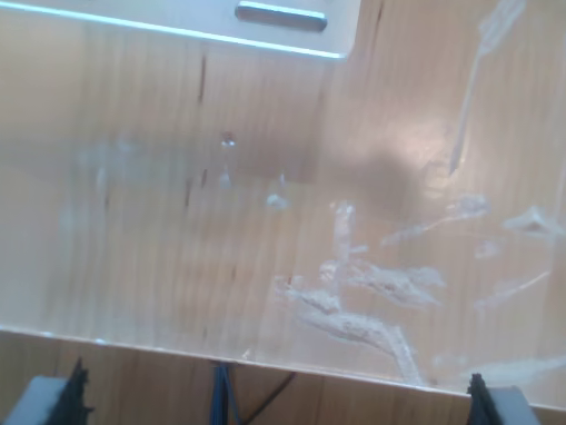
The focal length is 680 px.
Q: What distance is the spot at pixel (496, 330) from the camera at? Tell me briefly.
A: Depth: 24.3 cm.
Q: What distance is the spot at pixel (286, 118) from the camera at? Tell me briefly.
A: Depth: 23.2 cm.
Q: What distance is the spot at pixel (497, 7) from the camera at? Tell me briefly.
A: Depth: 23.3 cm.
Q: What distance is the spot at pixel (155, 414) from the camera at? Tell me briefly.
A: Depth: 88.0 cm.
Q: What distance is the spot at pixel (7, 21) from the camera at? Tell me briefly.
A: Depth: 22.7 cm.
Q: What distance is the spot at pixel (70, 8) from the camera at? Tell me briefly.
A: Depth: 22.4 cm.
